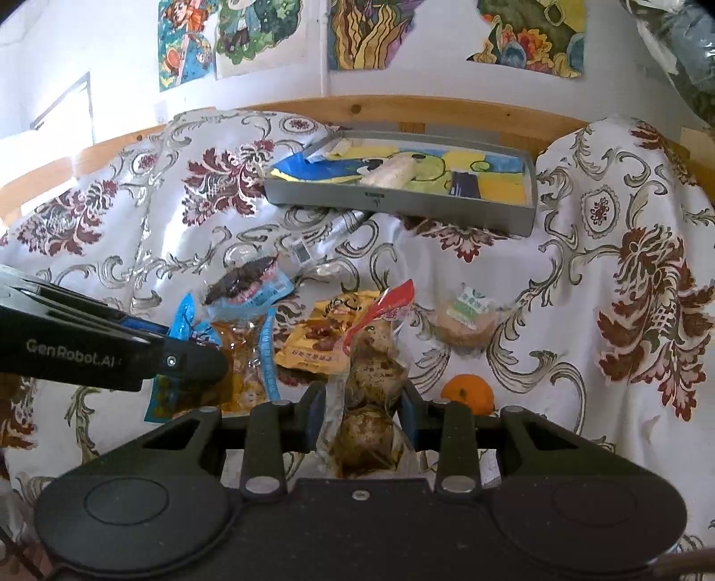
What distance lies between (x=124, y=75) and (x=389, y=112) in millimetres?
955

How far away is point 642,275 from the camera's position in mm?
210

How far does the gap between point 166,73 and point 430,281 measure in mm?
972

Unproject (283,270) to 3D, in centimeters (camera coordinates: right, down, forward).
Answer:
(-8.0, -3.9, 33.6)

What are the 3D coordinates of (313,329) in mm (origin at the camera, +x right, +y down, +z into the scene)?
(-39, 17, 272)

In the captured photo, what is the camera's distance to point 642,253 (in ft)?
0.708

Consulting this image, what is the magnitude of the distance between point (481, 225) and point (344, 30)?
546 mm

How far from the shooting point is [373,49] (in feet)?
1.748

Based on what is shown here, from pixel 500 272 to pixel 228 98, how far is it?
0.777 metres

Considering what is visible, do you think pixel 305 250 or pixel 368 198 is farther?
pixel 368 198

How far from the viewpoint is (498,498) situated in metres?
0.049

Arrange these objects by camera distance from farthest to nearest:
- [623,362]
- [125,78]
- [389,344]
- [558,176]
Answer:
[125,78] → [558,176] → [623,362] → [389,344]

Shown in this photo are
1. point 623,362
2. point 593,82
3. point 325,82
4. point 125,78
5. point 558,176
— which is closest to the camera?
point 623,362

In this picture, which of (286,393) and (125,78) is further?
(125,78)

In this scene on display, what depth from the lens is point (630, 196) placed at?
258 millimetres

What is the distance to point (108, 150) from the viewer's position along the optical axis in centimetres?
47.3

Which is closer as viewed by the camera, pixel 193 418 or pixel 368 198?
pixel 193 418

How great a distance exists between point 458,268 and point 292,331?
166 mm

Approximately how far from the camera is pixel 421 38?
0.492m

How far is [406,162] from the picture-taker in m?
0.437

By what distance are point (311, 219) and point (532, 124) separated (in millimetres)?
424

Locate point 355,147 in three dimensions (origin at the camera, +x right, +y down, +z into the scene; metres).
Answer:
(-0.013, -0.298, 0.570)

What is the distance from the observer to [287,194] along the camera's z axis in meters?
0.424
